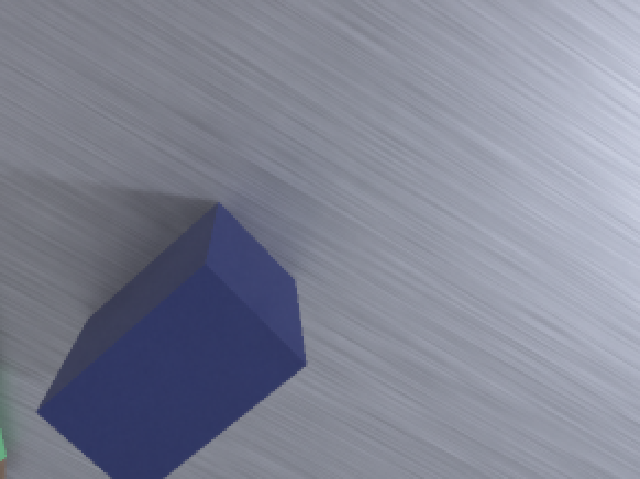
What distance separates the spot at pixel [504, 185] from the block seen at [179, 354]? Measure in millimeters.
That's roughly 131mm.
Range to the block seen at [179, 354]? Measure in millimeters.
193mm.
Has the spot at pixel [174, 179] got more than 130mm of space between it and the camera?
yes
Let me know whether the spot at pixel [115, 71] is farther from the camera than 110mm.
yes
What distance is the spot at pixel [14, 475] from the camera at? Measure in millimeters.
Looks like 275mm.
